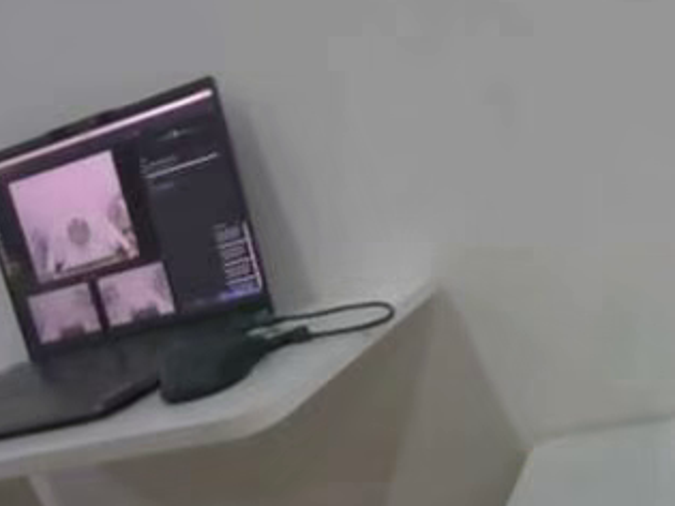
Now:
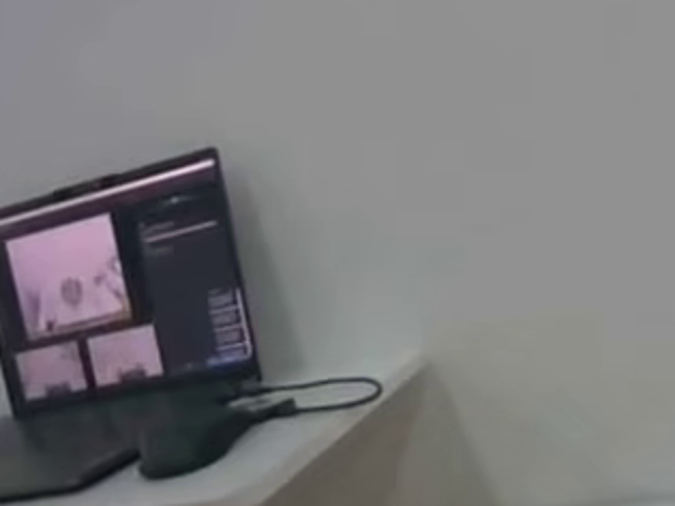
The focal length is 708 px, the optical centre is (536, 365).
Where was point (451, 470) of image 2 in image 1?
[464, 396]
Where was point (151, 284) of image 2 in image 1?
[157, 221]
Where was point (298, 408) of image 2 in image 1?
[312, 333]
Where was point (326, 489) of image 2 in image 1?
[342, 421]
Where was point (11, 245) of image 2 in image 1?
[14, 188]
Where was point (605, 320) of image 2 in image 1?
[614, 239]
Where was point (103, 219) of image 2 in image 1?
[105, 157]
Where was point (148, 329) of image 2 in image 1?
[158, 266]
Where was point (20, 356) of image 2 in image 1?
[32, 300]
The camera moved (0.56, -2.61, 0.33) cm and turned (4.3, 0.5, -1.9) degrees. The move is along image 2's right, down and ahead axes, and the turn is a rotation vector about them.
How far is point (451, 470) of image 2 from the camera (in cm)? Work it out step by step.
Same point in image 1: (464, 396)
Lens distortion: small
Without the rotation = (464, 396) rotated by (-4.3, -0.5, 1.9) degrees = (455, 447)
Disparity in y = 447 - 470 = -23 px
Pixels from centre = 447 - 365 = 82 px
Depth = (focal length * move down - pixels from centre * move ahead) / disparity = (708 * (-2.61) - 82 * 0.33) / (-23) = (-1847.88 - 27.06) / (-23) = -1874.94 / (-23) = 81.5 cm
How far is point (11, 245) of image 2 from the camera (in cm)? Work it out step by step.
Same point in image 1: (14, 188)
Lens distortion: too large to triangulate
Depth by eye ≈ 82.7 cm
